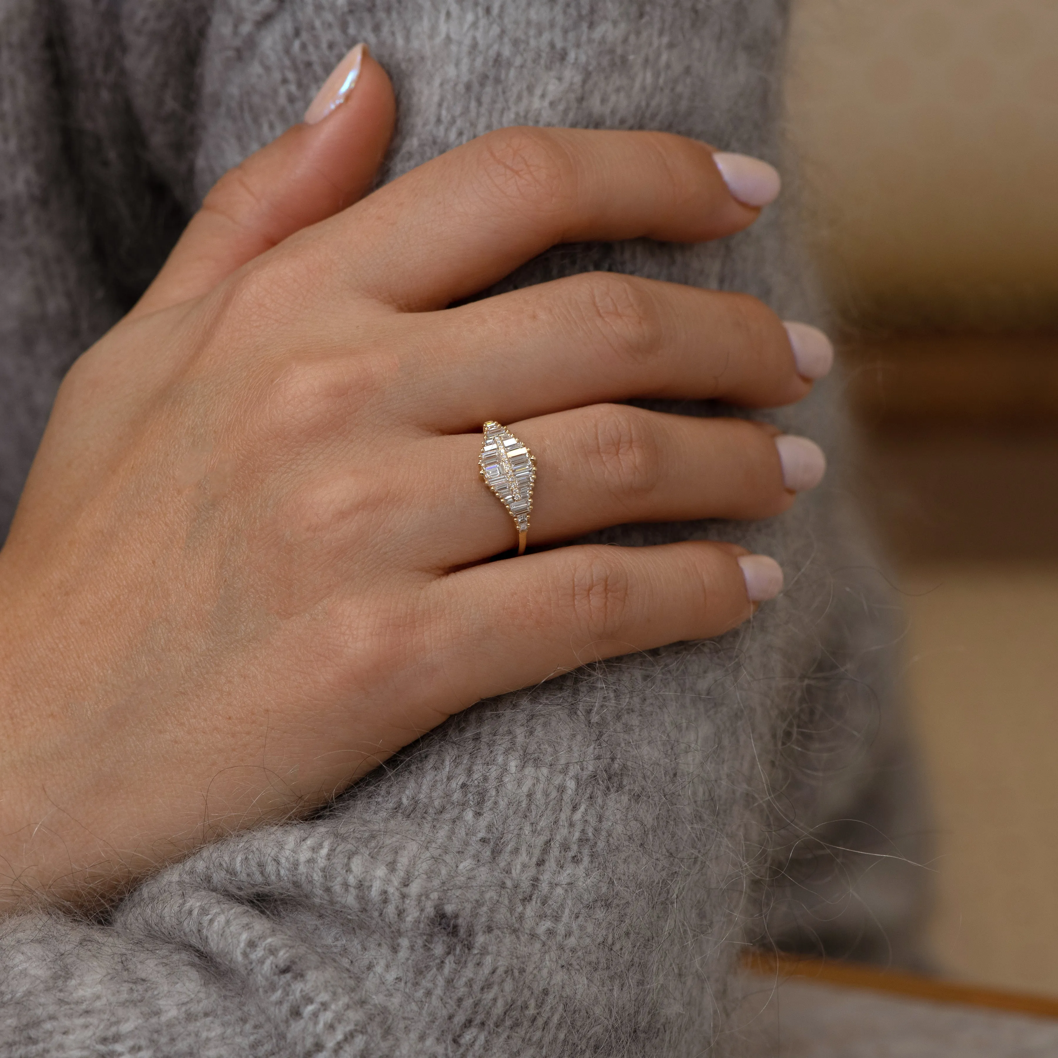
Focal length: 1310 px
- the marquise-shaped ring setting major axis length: 2cm
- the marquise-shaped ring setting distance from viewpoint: 18cm
